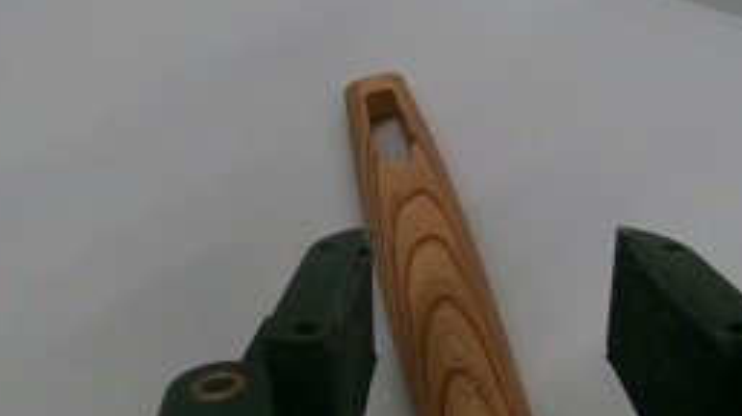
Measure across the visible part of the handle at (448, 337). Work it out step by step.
Actual span ≈ 2.2 cm
Opposite edges: (400, 352), (500, 322)
Span in pixels = √((500 − 400)² + (352 − 322)²) = 104 px
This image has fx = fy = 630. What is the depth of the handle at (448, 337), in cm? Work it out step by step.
Distance = focal length × actual span ÷ span in pixels = 630 × 2.2 ÷ 104 = 13.3 cm
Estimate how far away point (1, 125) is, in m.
0.17
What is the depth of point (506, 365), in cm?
12.8
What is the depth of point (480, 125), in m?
0.17
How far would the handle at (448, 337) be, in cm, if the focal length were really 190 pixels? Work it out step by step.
Distance = focal length × actual span ÷ span in pixels = 190 × 2.2 ÷ 104 = 4.0 cm
